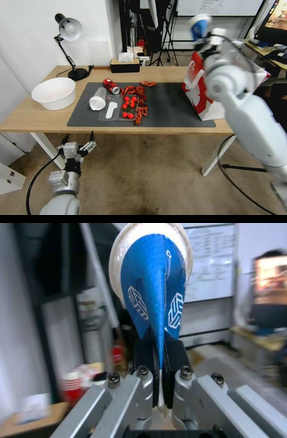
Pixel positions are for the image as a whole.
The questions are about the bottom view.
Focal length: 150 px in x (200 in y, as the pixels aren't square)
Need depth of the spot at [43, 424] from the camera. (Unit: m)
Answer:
About 0.531m.
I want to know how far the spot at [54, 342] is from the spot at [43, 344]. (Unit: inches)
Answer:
I'd say 6.5in.
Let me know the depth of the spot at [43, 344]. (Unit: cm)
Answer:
Approximately 77.0cm.
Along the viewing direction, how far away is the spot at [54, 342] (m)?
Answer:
About 0.929m.
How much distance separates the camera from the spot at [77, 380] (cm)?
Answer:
The spot at [77, 380] sits about 100.2cm away.
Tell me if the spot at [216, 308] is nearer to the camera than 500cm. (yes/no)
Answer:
Yes.
